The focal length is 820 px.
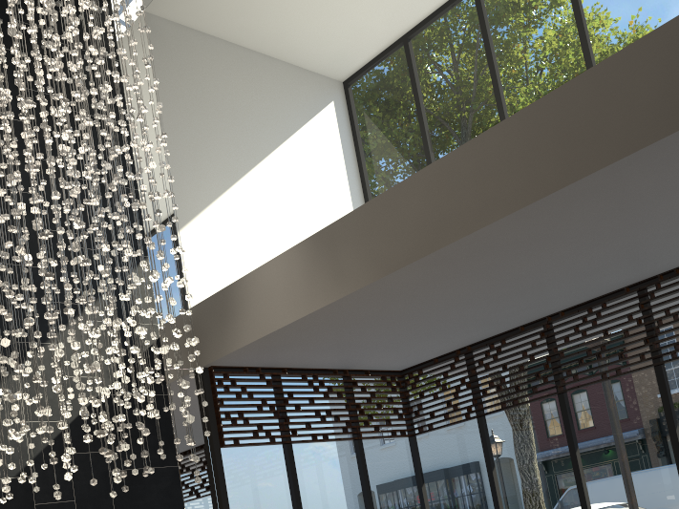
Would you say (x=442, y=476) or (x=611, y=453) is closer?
(x=611, y=453)

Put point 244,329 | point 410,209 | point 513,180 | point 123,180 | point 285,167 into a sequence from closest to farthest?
point 513,180, point 410,209, point 123,180, point 244,329, point 285,167

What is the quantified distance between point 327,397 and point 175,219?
103 inches

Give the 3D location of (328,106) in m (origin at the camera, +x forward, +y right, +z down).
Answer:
(8.83, -0.11, -1.45)

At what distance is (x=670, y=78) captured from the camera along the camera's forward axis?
12.9ft

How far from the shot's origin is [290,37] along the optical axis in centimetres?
829

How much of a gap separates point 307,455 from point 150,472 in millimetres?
2633

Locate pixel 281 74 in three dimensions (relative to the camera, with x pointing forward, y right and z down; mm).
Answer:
(8527, -556, -1692)

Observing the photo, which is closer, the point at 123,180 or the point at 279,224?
the point at 123,180

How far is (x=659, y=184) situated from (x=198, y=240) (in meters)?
3.87

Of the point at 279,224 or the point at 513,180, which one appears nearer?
the point at 513,180

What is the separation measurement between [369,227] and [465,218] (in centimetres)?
77

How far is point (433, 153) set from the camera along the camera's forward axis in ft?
26.6

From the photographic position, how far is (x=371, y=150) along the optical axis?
8.74 m

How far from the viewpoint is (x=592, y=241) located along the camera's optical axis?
5164mm

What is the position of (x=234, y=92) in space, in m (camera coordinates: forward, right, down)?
(7.99, -0.95, -1.43)

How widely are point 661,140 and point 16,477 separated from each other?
4306 mm

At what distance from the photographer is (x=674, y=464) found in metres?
5.92

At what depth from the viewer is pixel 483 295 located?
233 inches

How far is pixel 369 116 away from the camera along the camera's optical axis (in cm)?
882

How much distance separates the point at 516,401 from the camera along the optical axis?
22.9 feet

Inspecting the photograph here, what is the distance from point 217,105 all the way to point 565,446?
4264 millimetres

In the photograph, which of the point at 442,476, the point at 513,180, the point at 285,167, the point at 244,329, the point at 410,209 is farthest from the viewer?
the point at 285,167
